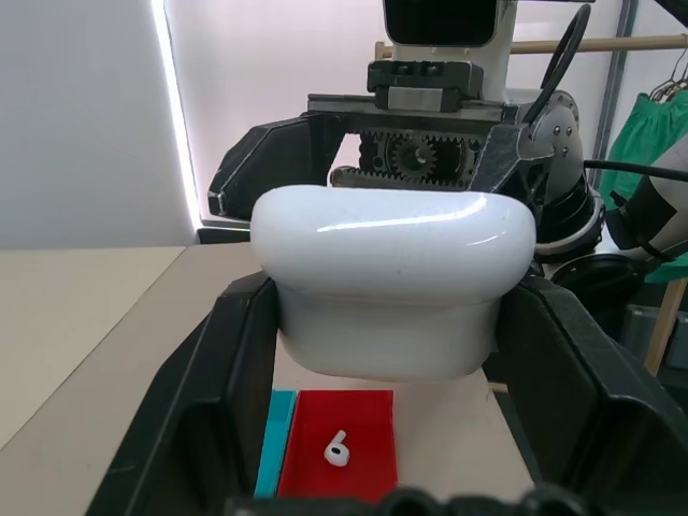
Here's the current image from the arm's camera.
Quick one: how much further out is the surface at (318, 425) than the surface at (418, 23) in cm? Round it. 17 centimetres
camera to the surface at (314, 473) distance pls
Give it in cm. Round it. 28 centimetres
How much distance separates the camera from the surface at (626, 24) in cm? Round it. 99 centimetres
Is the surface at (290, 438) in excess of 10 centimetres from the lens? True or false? true
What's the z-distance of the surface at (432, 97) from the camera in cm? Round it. 15 centimetres
